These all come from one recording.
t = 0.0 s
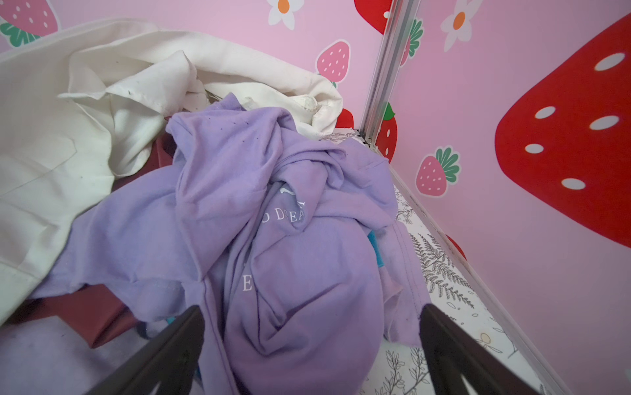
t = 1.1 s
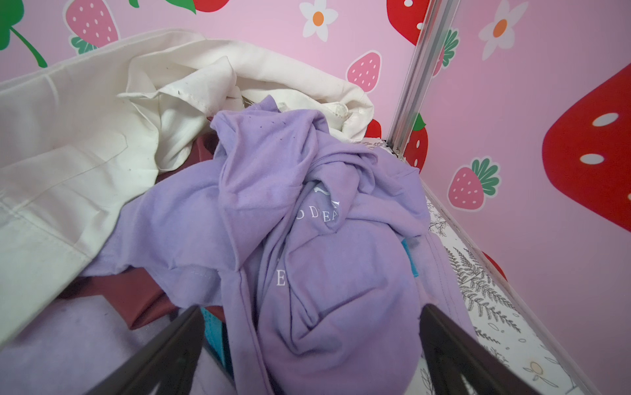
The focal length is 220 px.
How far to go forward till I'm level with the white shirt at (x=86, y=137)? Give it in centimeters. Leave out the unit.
12.5
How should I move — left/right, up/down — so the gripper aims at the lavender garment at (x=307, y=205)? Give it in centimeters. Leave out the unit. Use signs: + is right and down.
-0.1, -0.5
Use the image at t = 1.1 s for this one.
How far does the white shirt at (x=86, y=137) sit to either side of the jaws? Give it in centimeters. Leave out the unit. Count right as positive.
-18.7
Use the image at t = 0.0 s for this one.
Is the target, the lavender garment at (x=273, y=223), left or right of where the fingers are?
left
